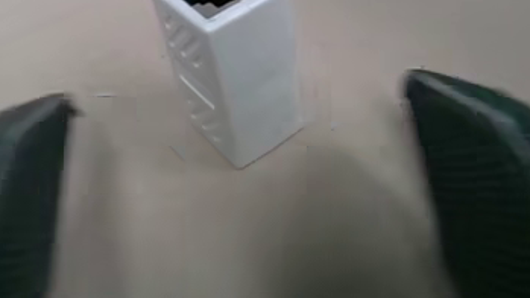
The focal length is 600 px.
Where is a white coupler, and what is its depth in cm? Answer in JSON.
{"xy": [223, 50], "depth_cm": 9.4}
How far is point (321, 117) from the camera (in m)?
0.112
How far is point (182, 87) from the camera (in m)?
0.111
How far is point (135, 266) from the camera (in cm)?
9.6
